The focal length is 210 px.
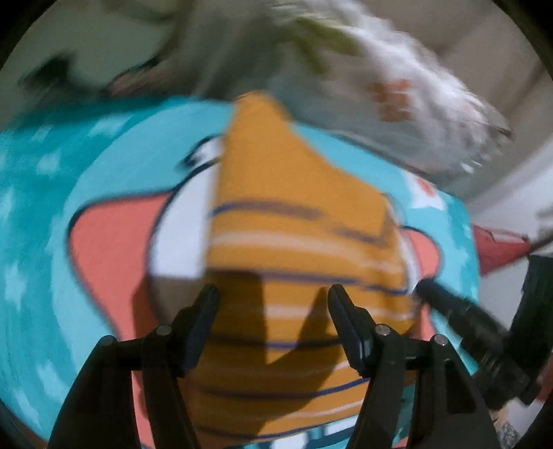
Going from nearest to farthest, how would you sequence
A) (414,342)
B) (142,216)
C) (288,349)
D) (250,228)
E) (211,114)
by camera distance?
(414,342) → (288,349) → (250,228) → (142,216) → (211,114)

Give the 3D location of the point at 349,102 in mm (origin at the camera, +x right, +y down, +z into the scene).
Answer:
(101, -170, 232)

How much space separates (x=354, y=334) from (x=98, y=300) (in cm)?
19.4

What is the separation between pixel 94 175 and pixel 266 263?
0.21 metres

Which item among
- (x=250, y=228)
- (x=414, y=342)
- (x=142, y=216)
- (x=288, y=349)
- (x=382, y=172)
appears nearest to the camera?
(x=414, y=342)

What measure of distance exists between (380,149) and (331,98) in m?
0.13

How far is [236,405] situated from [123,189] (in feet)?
0.68

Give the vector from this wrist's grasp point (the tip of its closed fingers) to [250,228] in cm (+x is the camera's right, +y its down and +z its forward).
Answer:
(-1.4, -3.6, 0.1)

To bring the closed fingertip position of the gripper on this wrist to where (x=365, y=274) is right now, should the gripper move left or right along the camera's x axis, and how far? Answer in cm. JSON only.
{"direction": "right", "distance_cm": 7.3}

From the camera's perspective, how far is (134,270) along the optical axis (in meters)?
0.15

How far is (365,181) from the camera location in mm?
287

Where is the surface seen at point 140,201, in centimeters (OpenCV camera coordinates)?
(-12.7, -2.9, 17.4)

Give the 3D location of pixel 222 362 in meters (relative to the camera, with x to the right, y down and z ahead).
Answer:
(-0.027, 0.071, 0.096)

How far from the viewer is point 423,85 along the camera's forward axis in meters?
0.18

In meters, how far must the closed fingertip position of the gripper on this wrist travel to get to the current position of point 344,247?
0.06

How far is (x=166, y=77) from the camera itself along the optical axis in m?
0.21

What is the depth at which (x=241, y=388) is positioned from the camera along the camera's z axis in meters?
0.09

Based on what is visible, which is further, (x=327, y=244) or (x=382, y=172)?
(x=382, y=172)

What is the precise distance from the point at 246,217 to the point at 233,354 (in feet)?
0.27

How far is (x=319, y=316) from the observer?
0.12m

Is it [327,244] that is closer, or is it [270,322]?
[270,322]

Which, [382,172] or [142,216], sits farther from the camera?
[382,172]

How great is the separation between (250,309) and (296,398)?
6.4cm

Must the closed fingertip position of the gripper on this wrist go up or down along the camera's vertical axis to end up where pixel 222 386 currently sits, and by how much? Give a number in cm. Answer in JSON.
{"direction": "down", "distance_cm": 5.1}

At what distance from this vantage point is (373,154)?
319mm

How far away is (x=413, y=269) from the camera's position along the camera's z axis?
0.26 metres

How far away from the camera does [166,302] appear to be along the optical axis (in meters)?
0.15
